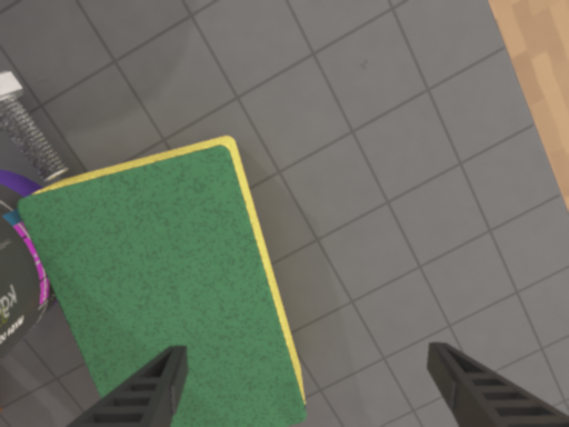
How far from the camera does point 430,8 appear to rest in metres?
0.164

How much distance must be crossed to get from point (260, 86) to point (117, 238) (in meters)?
0.075

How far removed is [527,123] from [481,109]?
0.064 ft

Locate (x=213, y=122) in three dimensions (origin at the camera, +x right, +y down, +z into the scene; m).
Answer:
(-0.027, -0.034, 0.171)

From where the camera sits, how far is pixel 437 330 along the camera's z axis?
7.87 inches

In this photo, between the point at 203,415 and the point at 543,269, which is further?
the point at 543,269

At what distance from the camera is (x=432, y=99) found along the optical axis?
0.566 feet

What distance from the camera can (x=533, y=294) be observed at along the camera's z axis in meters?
0.197

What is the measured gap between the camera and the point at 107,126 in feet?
0.556

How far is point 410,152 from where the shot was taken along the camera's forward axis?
0.583 feet

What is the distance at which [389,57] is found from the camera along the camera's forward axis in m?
0.168

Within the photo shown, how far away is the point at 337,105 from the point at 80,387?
0.163 metres

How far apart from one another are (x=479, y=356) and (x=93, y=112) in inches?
7.57

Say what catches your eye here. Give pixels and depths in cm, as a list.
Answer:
- sponge (172,281): 15.3 cm
- bolt (26,130): 15.8 cm

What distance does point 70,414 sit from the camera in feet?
0.665

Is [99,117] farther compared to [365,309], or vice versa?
[365,309]

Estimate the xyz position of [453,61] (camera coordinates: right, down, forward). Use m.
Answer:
(0.063, -0.057, 0.169)
